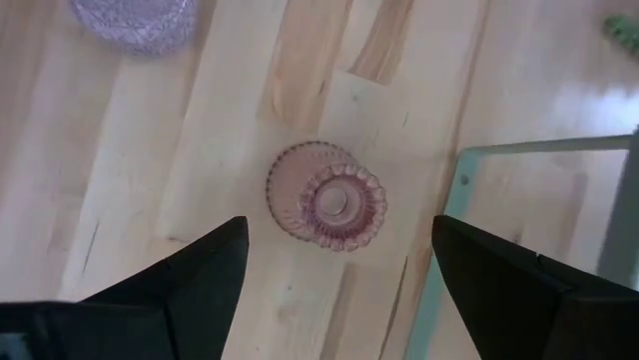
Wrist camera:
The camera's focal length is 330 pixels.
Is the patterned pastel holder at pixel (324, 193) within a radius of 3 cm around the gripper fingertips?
no
